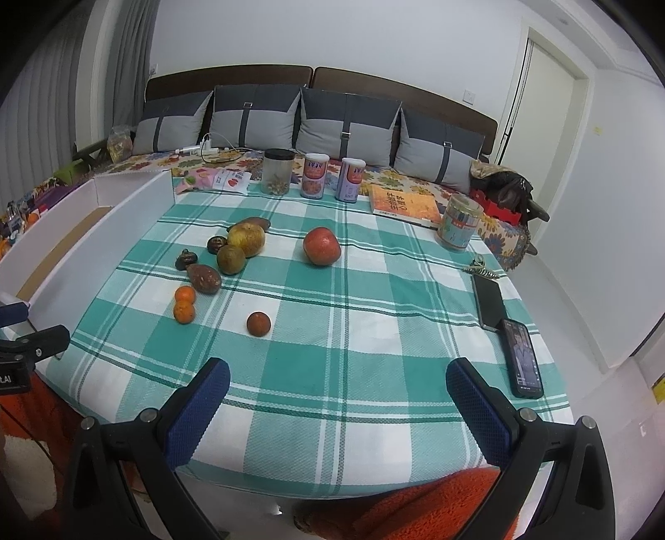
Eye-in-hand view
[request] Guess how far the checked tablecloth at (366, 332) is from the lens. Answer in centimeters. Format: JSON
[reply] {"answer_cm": 36.1}
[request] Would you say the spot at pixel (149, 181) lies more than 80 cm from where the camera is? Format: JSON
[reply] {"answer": false}
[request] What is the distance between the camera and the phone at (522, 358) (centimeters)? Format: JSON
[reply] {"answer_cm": 34.4}
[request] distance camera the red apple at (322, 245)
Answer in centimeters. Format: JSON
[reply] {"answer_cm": 41.8}
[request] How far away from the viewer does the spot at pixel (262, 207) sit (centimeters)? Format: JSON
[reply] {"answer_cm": 59.6}
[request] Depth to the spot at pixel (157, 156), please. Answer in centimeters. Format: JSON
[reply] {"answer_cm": 112.2}
